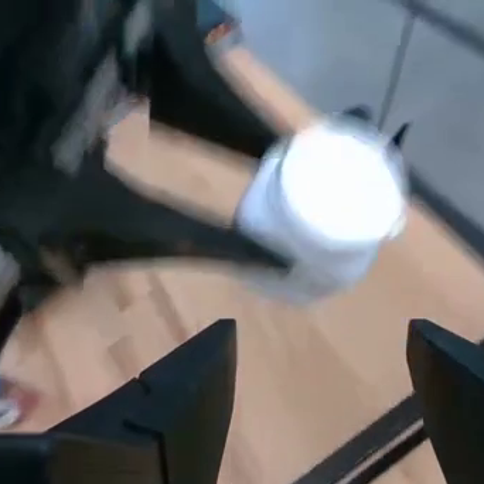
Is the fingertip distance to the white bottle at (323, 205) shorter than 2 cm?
no
